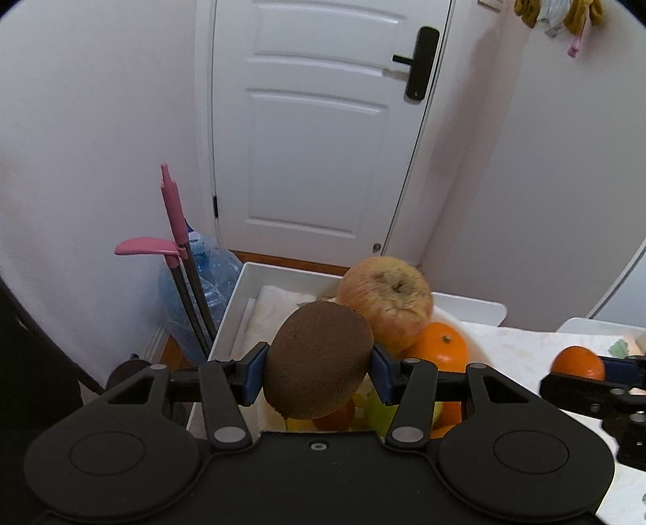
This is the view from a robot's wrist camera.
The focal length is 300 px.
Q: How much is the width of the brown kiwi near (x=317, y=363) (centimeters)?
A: That'd be about 4.5 cm.
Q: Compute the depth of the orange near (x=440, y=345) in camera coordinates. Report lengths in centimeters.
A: That's 21.3 cm.
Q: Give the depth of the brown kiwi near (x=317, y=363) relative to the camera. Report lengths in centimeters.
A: Estimated at 12.4 cm.
